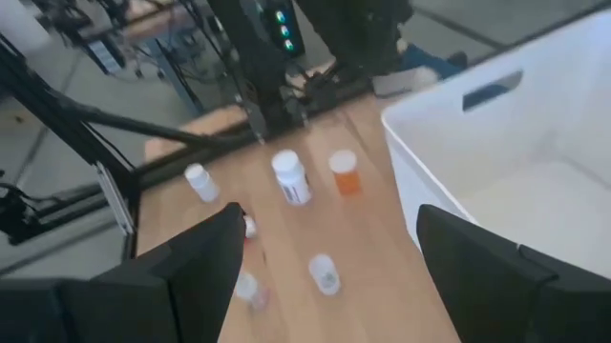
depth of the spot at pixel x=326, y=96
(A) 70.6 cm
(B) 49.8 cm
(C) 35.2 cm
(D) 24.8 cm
A
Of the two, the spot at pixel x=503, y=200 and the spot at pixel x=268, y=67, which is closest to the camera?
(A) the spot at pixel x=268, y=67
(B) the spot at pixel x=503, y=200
B
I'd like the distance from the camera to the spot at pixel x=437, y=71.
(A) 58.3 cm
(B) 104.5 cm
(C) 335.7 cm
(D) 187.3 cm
A
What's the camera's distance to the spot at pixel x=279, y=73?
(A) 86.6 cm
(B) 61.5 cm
B
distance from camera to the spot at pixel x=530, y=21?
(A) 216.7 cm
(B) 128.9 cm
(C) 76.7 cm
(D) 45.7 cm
A
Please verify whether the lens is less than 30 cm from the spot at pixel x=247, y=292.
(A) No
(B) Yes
A
